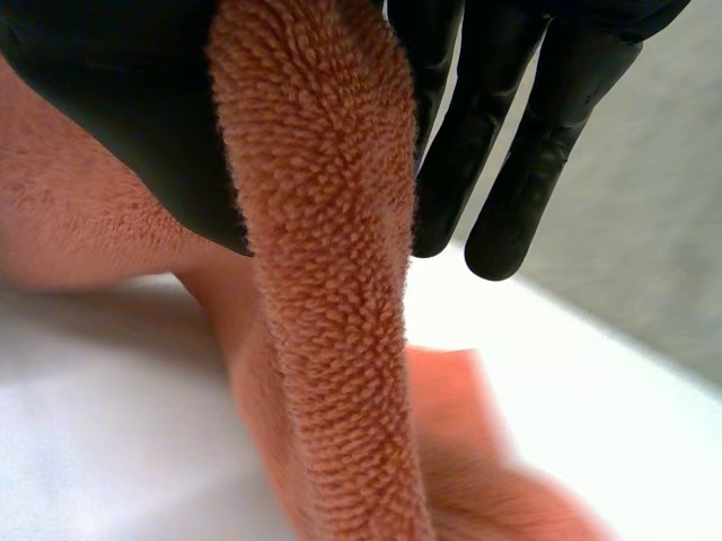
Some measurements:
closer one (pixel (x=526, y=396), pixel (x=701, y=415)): pixel (x=526, y=396)
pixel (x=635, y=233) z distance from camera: 502 mm
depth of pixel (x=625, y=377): 398 mm
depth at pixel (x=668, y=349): 482 mm
